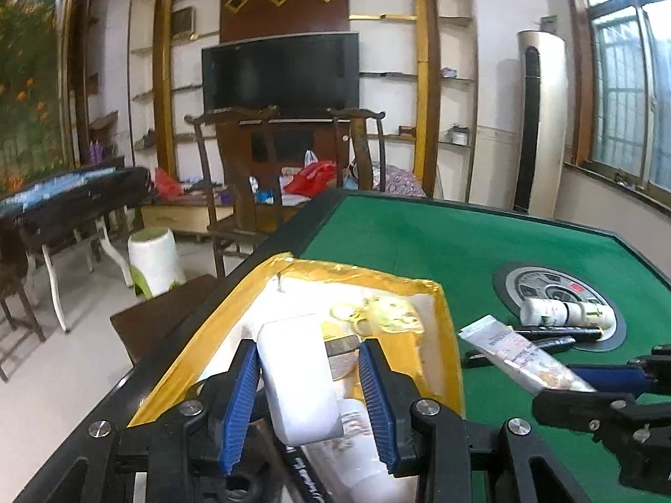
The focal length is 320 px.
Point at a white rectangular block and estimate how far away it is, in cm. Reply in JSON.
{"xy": [298, 380], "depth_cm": 10.8}
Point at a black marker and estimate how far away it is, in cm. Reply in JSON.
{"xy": [324, 498], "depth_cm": 13.7}
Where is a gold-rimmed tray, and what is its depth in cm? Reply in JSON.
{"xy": [444, 334], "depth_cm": 23.2}
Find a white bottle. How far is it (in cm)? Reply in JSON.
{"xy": [365, 462], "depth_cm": 14.8}
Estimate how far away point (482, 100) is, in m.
1.623
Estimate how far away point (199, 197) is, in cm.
212.2
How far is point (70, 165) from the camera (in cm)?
207.0
